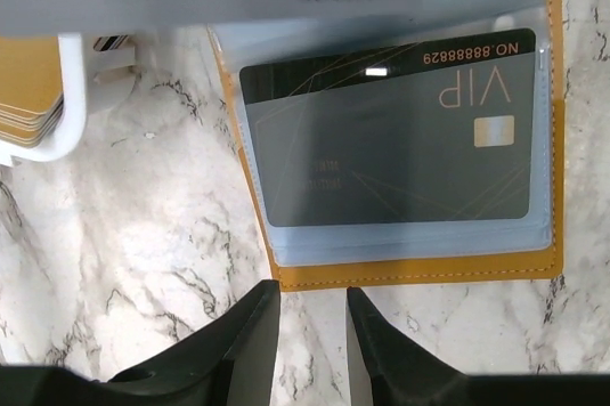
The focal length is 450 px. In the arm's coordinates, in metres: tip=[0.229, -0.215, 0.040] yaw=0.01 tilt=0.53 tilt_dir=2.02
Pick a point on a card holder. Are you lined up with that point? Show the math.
Card holder: pixel (401, 145)
Spot straight below the gripper: (323, 274)
Gap right in the image ~ 0.026 m
Gap up in the image ~ 0.050 m
Image right, in the arm's axes = (cos(yaw), sin(yaw)) = (cos(0.01), sin(0.01)) = (1.000, 0.010)
Image up, in the arm's axes = (-sin(yaw), cos(yaw)) = (-0.010, 1.000)
Move = gap right * image right + gap up * image up = 0.026 * (1.000, 0.010) + 0.050 * (-0.010, 1.000) = (0.025, 0.050) m
Goal = tip + move = (0.229, -0.215) + (0.025, 0.050) = (0.254, -0.165) m
Length of the move = sqrt(0.025**2 + 0.050**2) = 0.056 m
Lined up (within 0.02 m)? 0.056 >= 0.02, so no
